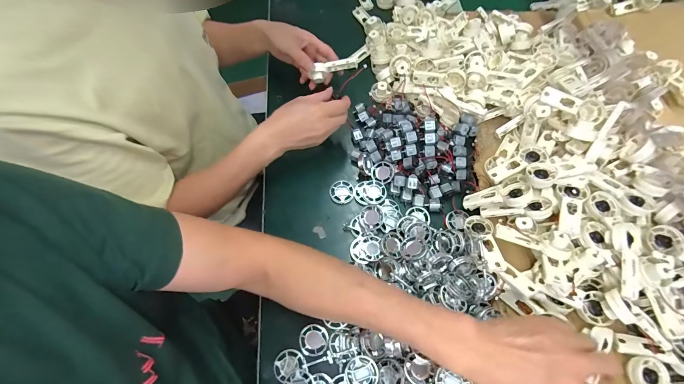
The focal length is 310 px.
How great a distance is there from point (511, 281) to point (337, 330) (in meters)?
0.240

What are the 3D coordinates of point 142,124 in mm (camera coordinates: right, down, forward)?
(-256, -86, 399)

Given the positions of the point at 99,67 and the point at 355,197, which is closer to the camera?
the point at 99,67

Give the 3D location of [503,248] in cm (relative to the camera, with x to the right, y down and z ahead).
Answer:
(23.8, 8.4, 45.9)

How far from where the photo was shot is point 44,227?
207 mm

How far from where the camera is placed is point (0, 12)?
27.7cm

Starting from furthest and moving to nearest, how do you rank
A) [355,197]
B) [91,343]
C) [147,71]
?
[355,197]
[147,71]
[91,343]

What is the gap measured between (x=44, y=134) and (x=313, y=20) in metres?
0.606

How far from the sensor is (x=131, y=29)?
34.0 cm

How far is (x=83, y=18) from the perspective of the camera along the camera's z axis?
305 millimetres

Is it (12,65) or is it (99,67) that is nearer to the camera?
(12,65)

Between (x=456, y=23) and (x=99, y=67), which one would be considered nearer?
(x=99, y=67)

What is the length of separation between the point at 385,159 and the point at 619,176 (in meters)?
0.344

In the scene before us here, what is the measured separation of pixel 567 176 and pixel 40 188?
0.580m

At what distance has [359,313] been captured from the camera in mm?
350

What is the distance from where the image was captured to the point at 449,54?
596mm

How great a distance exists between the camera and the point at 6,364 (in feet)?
0.567

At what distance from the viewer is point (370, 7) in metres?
0.730

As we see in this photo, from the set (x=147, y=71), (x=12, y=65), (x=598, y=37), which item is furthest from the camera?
(x=598, y=37)

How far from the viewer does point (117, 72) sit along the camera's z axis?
0.349m

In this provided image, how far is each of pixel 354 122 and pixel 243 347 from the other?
0.479 meters

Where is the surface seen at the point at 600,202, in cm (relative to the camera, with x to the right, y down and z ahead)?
(36.4, 1.5, 43.8)

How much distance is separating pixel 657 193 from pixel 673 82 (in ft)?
1.030
